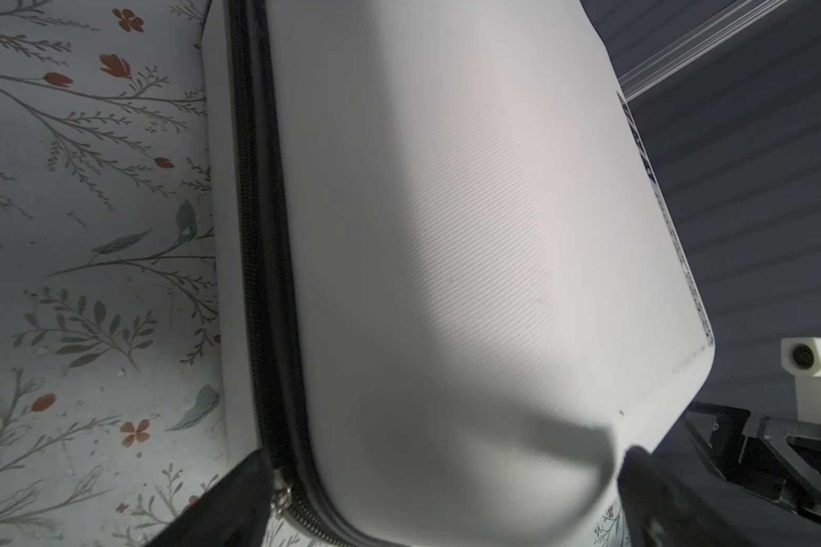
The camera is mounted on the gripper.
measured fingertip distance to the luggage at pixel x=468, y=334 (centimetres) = 4
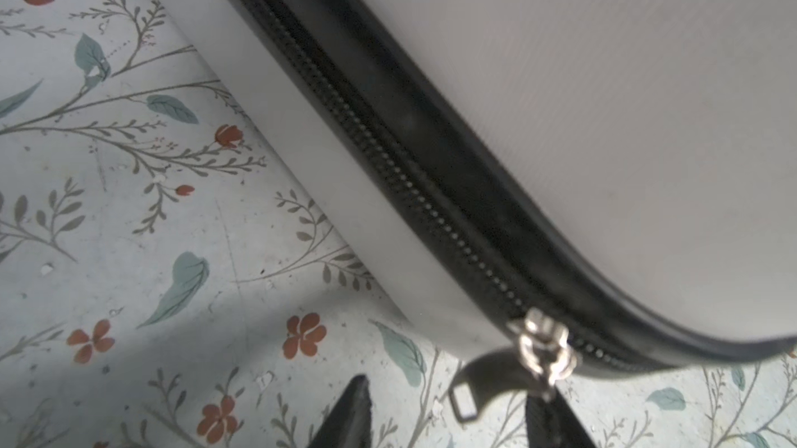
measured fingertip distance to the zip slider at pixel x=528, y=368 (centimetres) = 3
